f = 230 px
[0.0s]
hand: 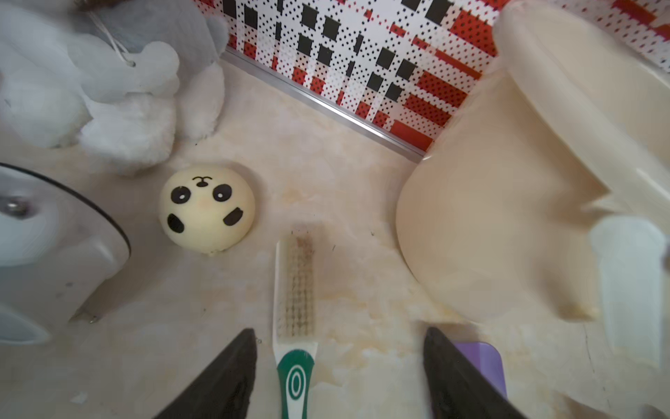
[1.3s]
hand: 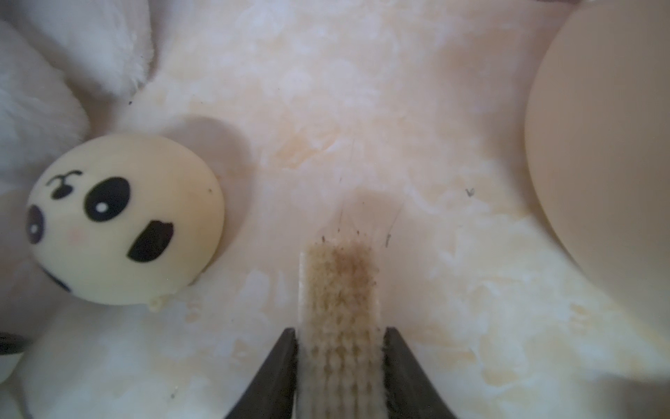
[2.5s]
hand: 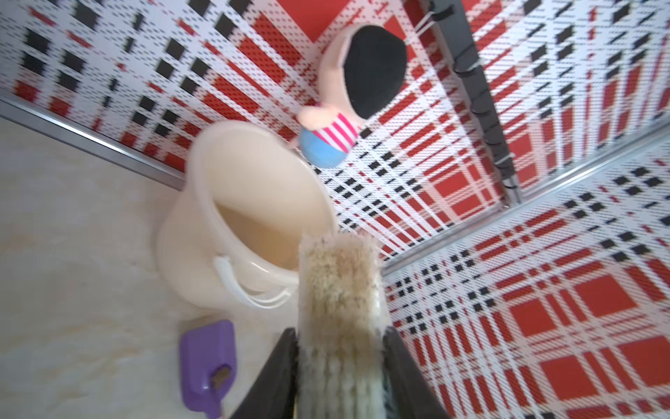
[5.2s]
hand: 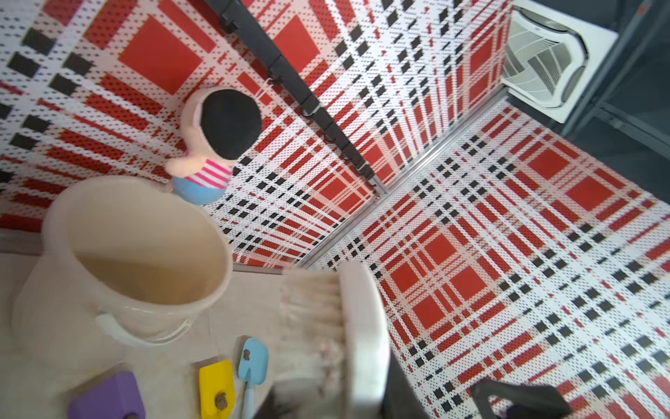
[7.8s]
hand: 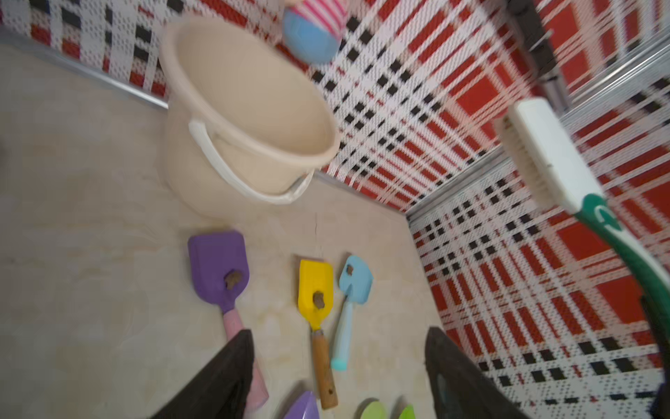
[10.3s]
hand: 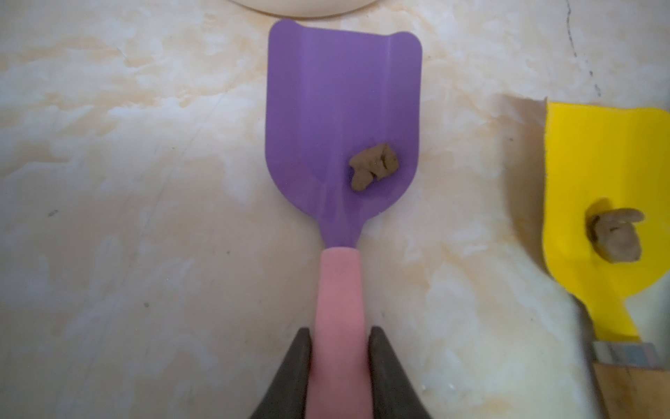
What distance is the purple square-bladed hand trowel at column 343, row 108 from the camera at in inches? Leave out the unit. 4.5
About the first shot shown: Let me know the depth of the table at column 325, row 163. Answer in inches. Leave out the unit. 11.1
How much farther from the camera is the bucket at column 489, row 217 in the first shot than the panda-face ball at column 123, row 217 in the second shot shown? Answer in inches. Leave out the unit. 2.4
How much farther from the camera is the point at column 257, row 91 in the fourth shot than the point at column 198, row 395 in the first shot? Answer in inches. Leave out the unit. 13.4
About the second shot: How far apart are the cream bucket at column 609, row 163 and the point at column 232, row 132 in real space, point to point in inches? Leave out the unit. 6.3
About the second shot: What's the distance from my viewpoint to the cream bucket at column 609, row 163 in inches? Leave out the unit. 2.9
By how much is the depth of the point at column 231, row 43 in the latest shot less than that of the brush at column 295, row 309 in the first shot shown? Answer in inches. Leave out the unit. 2.4
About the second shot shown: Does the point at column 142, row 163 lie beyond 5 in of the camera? no
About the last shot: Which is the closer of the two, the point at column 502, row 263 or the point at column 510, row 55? point at column 502, row 263
